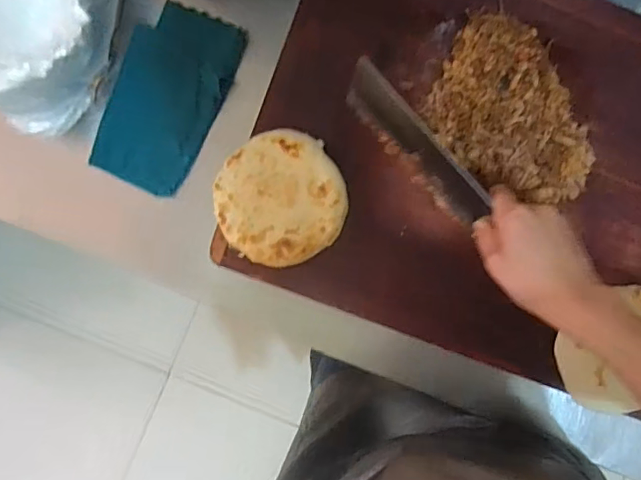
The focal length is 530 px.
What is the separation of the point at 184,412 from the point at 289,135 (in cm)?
109.0

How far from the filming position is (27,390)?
154.4cm

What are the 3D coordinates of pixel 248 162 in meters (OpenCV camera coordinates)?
(-0.063, -0.072, 0.527)

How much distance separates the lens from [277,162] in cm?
52.1

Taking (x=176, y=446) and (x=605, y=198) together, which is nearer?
(x=605, y=198)

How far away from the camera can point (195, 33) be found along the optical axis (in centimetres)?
55.4

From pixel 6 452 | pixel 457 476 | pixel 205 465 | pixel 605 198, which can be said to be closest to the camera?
pixel 457 476

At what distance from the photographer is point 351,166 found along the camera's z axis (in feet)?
1.758

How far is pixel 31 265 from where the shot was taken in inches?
55.28

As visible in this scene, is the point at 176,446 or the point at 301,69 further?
the point at 176,446

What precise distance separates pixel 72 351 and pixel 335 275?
47.01 inches

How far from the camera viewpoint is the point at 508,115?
484 mm

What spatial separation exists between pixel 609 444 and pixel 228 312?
100.1 cm

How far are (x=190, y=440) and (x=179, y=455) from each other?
49mm

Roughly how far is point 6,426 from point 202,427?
0.539 metres

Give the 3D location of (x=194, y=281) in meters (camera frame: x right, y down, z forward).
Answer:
(-0.291, 0.106, 1.371)

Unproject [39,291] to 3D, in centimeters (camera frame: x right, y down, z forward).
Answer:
(-65.5, 13.1, 142.5)

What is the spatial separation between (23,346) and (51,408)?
0.655ft

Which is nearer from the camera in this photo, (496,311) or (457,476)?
(457,476)

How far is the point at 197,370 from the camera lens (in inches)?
55.40

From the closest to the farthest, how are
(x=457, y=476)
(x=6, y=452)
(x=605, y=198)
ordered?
(x=457, y=476), (x=605, y=198), (x=6, y=452)

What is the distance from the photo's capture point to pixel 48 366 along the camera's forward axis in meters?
1.534

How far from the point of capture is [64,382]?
5.119 ft
